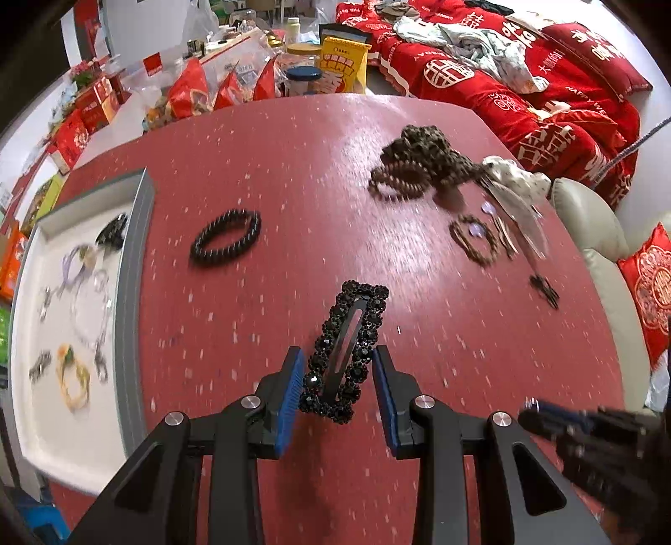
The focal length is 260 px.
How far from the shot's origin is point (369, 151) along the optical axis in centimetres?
26.9

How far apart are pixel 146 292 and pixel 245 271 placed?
0.093m

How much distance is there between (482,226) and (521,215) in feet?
0.227

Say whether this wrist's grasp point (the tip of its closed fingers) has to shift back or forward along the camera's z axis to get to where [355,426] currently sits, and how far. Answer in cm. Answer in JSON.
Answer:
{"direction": "forward", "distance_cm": 2.6}

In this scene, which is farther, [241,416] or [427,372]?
[427,372]

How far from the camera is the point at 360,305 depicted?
0.136 meters

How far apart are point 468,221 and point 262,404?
10.01 inches

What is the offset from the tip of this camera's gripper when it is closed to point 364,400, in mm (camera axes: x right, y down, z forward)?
(18, 43, 34)

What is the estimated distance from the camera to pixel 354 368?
117mm

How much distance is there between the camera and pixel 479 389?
0.174m

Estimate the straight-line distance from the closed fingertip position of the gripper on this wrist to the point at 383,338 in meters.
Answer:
0.063

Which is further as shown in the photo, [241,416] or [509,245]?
[509,245]

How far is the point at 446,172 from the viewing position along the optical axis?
0.240 m

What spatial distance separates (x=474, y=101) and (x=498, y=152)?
0.792 m

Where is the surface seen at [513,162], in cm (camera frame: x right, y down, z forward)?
(24.9, -17.6, 27.3)

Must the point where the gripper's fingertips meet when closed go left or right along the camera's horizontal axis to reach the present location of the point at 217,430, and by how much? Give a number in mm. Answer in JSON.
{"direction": "left", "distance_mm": 35}

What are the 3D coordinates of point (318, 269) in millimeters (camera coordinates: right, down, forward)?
(-15, -13, 200)

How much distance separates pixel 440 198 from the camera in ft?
0.828

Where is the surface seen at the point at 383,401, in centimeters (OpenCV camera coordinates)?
(1.7, 4.2, 8.6)

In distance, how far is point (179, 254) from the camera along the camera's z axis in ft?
0.626

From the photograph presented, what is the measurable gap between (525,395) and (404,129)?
30.8 centimetres

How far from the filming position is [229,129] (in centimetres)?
26.5

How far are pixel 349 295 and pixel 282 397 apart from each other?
0.244 ft

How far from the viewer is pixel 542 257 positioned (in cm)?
22.5

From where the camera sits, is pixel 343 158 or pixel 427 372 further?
pixel 343 158

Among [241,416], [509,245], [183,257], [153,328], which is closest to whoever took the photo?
[241,416]

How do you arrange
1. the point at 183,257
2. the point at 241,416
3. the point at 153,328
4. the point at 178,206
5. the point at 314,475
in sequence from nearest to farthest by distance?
the point at 241,416
the point at 314,475
the point at 153,328
the point at 183,257
the point at 178,206
